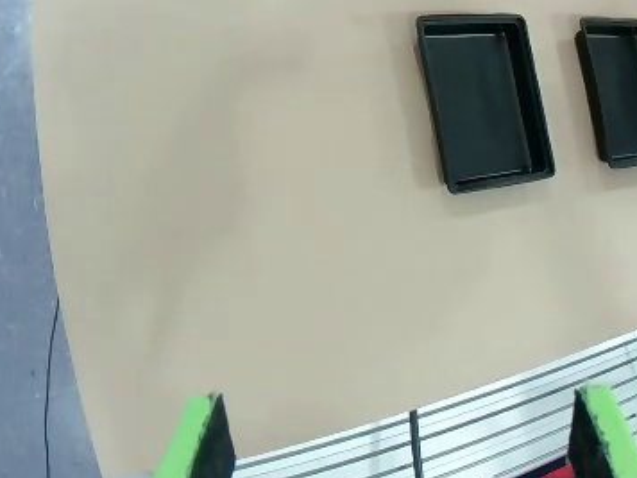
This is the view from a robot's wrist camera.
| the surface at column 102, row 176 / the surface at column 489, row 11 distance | 0.46 m |
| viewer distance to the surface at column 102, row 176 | 0.56 m |
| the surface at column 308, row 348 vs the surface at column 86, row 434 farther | the surface at column 86, row 434 |
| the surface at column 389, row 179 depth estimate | 0.64 m |
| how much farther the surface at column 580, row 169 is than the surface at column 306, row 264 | 0.11 m |
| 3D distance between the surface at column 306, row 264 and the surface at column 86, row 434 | 0.99 m |
